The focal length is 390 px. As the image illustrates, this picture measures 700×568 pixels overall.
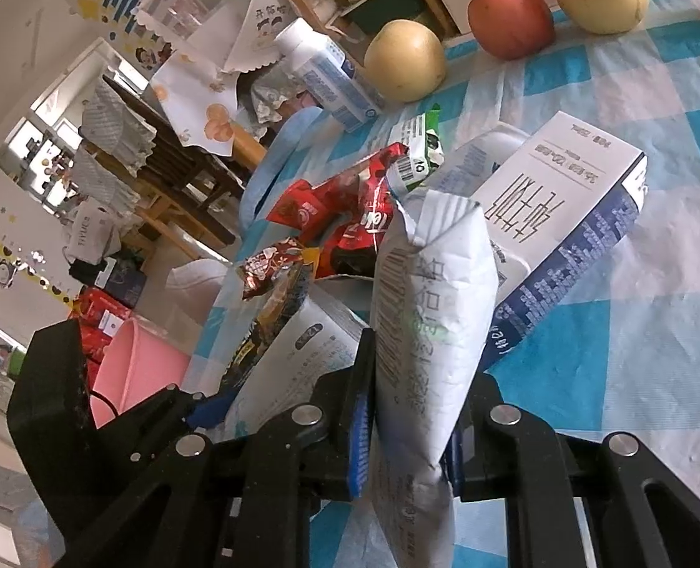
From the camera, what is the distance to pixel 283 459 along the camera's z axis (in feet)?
0.23

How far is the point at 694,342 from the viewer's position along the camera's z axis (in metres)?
0.10

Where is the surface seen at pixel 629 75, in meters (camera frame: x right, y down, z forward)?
(0.180, -0.136, 0.175)

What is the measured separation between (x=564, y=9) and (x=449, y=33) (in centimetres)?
117.6

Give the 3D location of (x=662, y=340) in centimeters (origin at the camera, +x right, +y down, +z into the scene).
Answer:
(11.9, 2.6, 11.2)

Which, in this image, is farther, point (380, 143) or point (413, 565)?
point (380, 143)

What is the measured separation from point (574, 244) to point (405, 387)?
101 mm

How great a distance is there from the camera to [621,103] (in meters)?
0.17

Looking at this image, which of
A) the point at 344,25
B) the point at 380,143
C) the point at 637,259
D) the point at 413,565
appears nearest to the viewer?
the point at 413,565

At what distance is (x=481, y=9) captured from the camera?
243mm

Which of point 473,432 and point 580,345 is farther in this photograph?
point 580,345

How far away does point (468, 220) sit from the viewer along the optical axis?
74 mm

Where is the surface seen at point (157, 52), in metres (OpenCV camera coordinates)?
(-1.374, -1.478, 2.010)

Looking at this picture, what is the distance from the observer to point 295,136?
0.51 m

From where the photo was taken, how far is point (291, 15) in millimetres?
1115

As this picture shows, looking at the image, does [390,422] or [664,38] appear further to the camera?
[664,38]

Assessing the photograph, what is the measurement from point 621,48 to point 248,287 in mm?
343

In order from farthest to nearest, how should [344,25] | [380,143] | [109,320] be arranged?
[109,320] → [344,25] → [380,143]

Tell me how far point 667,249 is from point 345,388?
146mm

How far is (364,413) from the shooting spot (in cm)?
8.7

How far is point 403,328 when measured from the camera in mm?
78

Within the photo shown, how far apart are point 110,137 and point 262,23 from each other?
0.74 m

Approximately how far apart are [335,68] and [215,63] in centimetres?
102.1
